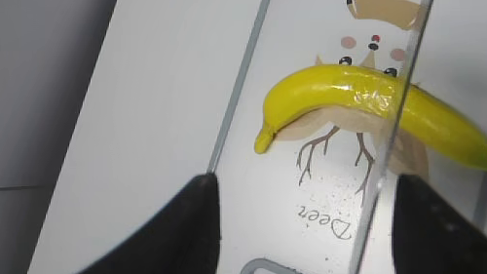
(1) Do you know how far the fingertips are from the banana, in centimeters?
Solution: about 24.3 centimetres
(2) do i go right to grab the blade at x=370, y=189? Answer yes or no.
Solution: yes
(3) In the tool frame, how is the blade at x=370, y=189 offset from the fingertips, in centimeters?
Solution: 5.5 centimetres to the right, 13.9 centimetres down and 22.4 centimetres forward
